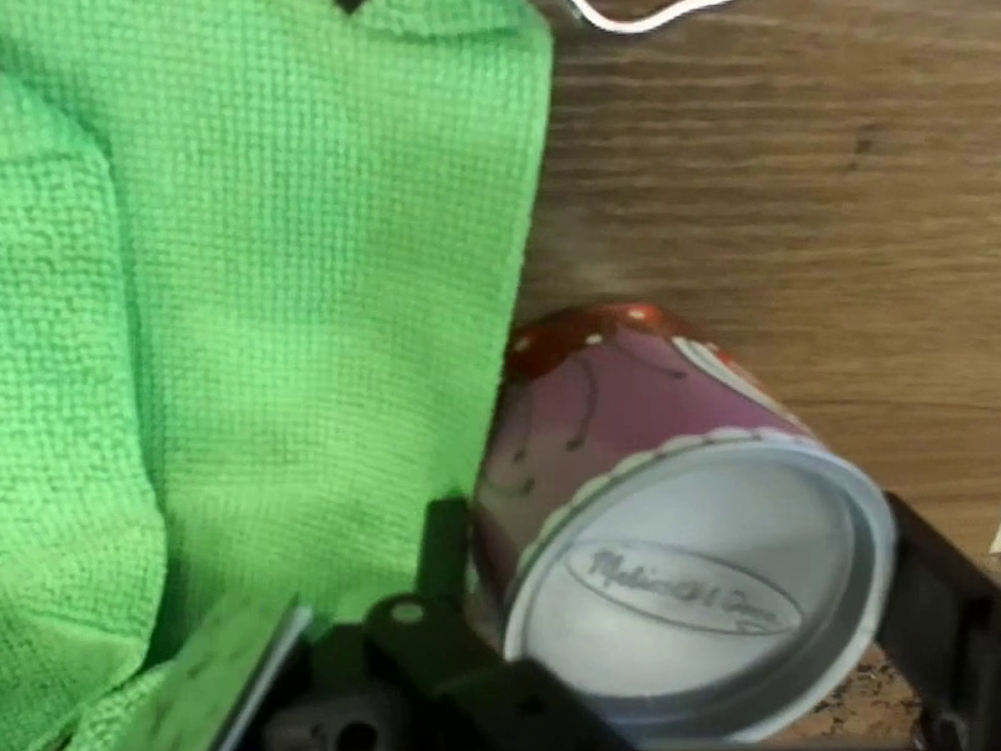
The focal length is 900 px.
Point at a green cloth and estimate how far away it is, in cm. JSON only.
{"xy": [112, 349], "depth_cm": 15.0}
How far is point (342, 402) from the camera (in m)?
0.171
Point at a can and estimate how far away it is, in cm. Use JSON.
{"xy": [688, 534], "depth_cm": 15.4}
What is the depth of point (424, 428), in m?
0.173
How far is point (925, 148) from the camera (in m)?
0.174
